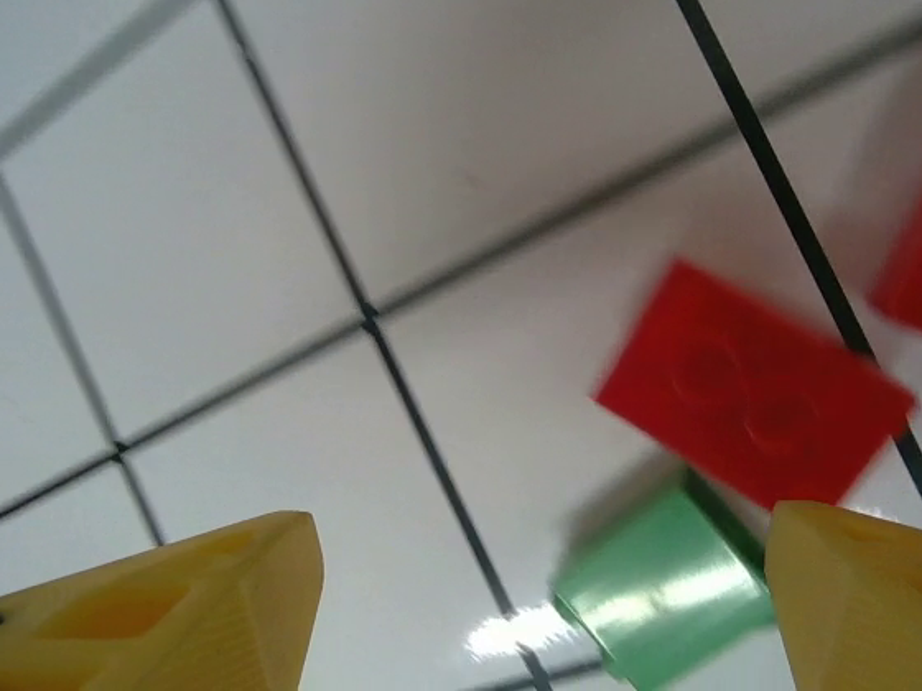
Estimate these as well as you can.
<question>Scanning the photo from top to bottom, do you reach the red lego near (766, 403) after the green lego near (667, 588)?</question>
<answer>no</answer>
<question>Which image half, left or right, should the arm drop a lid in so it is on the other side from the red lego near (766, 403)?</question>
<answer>left</answer>
